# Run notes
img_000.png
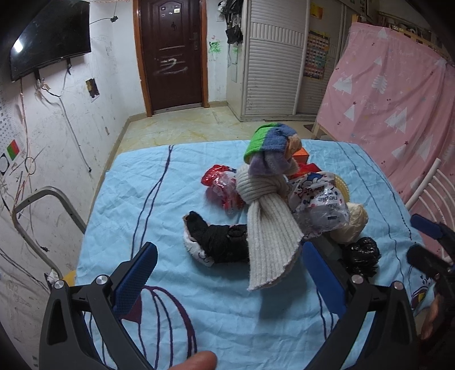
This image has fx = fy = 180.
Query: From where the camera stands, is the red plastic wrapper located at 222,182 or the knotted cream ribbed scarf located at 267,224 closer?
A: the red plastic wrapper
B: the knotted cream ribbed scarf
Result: B
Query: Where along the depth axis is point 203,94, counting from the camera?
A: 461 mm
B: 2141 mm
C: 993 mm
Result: B
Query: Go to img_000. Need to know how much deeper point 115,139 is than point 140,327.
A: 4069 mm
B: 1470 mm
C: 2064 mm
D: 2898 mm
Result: B
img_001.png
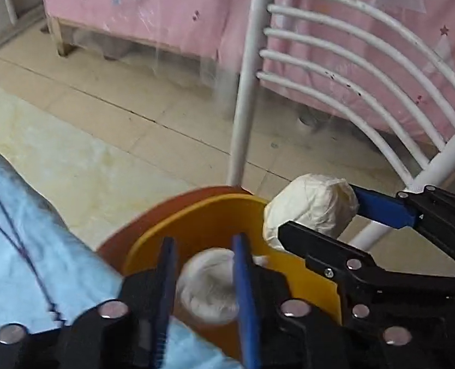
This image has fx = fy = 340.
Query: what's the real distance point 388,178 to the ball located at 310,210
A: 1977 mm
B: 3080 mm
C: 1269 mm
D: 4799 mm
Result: C
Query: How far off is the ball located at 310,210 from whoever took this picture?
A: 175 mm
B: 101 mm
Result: A
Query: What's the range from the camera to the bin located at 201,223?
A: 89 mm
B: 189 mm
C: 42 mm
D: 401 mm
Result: D
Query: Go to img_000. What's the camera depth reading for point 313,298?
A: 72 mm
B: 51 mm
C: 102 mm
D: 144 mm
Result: D
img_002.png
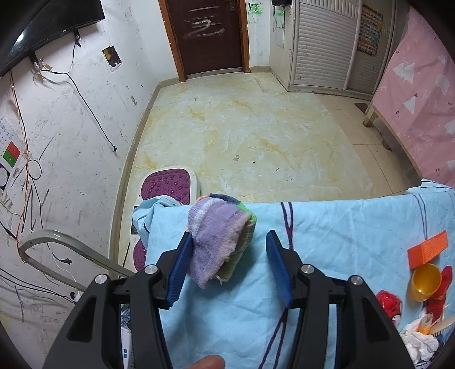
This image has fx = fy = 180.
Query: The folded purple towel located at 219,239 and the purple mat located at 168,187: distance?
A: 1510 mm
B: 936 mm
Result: B
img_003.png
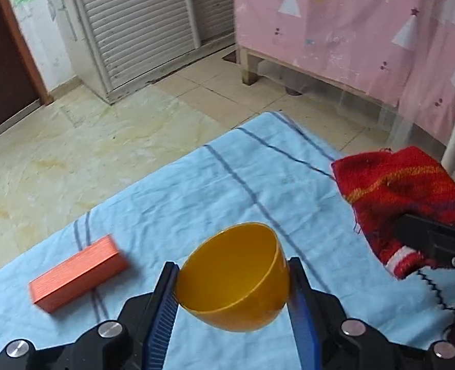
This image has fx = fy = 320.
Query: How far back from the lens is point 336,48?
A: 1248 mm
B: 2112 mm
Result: A
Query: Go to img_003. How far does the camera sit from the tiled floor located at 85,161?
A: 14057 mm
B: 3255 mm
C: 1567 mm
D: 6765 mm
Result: C
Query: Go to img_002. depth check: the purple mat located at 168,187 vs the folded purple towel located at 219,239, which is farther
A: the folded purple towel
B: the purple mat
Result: B
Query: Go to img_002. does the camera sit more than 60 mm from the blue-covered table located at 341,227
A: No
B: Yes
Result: B
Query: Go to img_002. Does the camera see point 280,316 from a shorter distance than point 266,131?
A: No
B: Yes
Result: B
